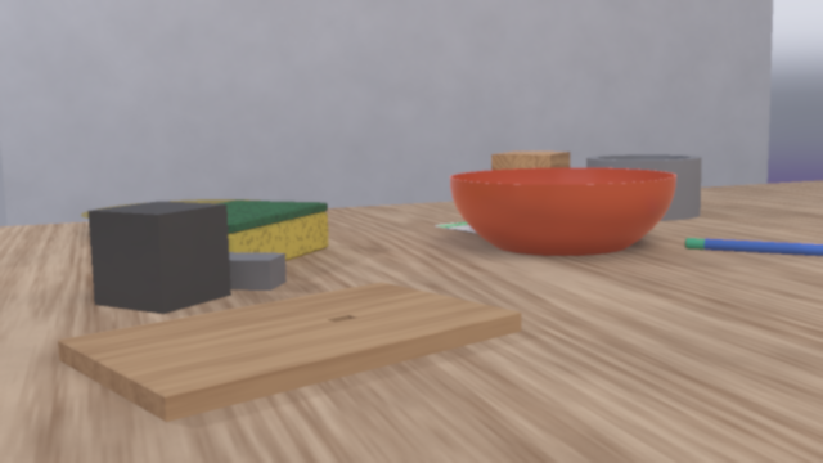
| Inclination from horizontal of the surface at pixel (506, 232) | 49 deg |
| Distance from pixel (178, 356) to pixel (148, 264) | 11cm |
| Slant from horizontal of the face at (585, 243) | 41 deg |
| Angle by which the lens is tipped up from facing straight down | 82 deg |
